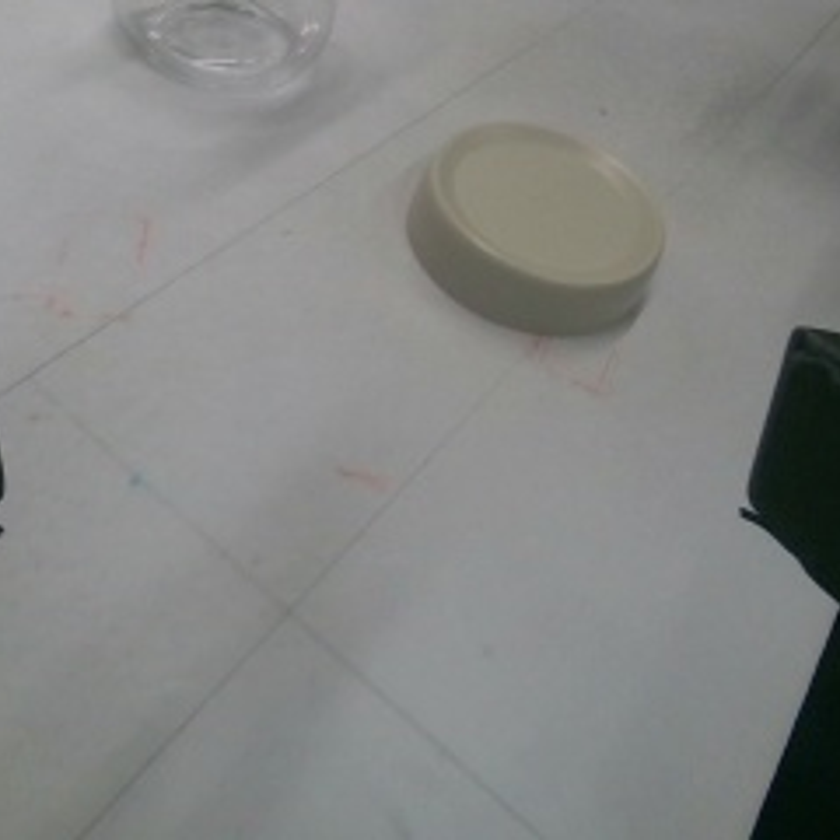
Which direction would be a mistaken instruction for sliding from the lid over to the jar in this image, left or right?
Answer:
right
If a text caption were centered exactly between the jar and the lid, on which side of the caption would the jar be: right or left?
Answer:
left
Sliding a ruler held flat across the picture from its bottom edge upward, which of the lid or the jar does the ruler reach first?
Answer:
the lid
